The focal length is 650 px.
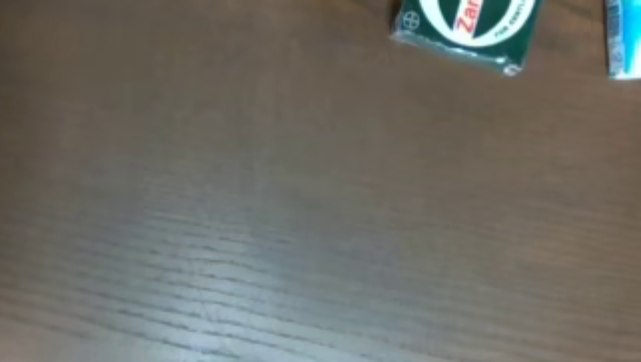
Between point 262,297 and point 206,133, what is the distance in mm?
86

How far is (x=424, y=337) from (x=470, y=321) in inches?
1.01

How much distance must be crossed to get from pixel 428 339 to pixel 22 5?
9.97 inches

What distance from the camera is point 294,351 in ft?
1.102

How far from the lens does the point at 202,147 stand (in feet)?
1.069

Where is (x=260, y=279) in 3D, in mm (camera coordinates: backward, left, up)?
(-332, 29, -49)

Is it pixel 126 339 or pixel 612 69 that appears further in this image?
pixel 126 339

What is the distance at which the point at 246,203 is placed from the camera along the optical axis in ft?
1.077

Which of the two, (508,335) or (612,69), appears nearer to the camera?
(612,69)

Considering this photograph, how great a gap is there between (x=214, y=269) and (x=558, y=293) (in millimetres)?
179

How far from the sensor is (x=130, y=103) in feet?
1.063

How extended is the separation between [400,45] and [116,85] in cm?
13.7

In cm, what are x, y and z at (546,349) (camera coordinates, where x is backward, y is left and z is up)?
(-33.5, -12.2, -9.1)

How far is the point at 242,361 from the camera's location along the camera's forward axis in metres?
0.337

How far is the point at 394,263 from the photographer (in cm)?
33.1

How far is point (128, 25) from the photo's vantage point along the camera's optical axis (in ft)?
1.051

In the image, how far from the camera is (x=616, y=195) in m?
0.326

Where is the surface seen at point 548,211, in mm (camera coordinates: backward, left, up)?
(-328, -119, -16)

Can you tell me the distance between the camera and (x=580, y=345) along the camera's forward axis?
33.5cm

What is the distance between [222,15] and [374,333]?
6.88 inches

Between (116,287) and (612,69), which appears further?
(116,287)
